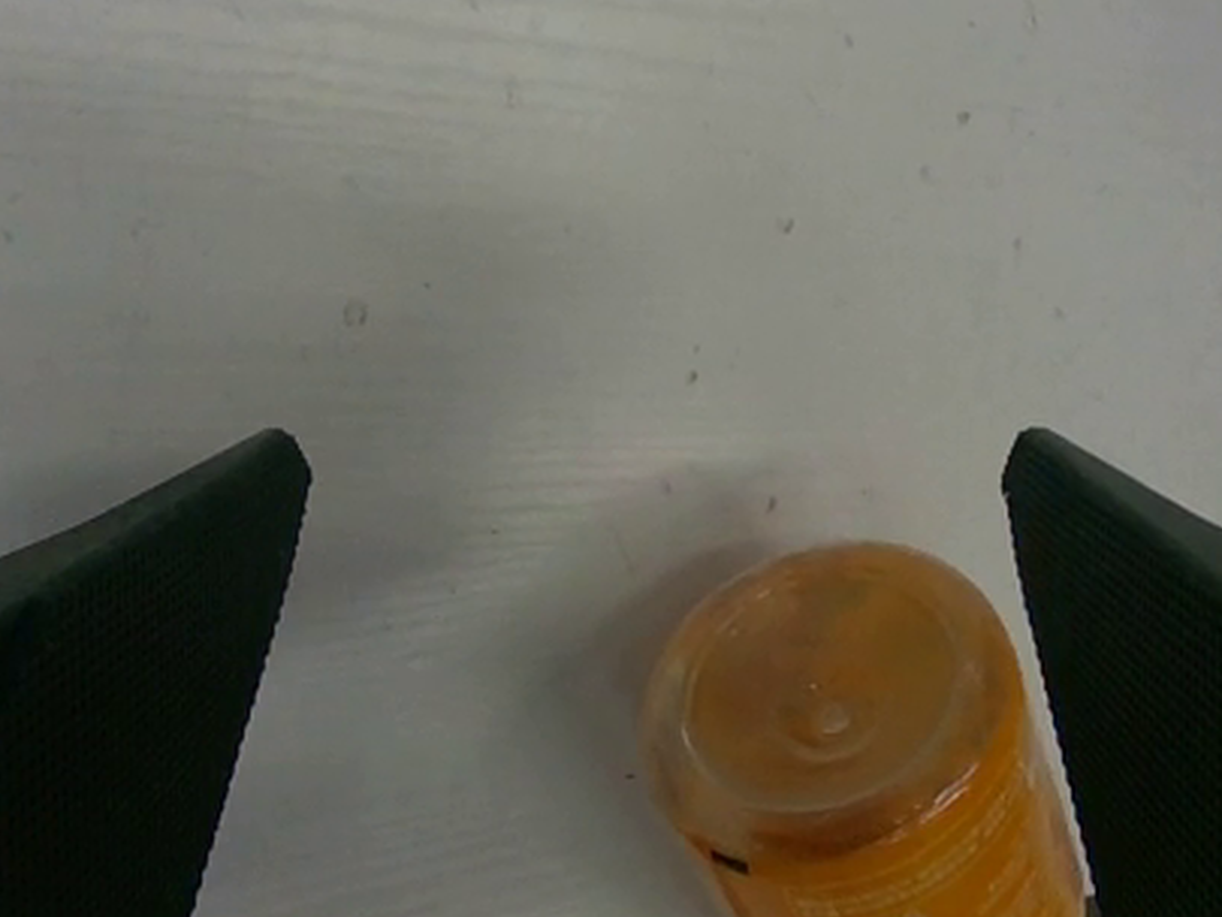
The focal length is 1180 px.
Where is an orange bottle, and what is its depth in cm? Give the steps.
Pixel: (843, 749)
Endpoints: (701, 857), (1038, 754)
Apparent size = sqrt((1038 - 701)^2 + (857 - 754)^2) = 352 px
Actual size: about 5.4 cm
Depth = focal length * actual size / apparent size = 1180 * 5.4 / 352 = 18.1 cm
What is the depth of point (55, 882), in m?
0.10
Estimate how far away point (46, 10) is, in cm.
17.0
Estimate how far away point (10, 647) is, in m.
0.09
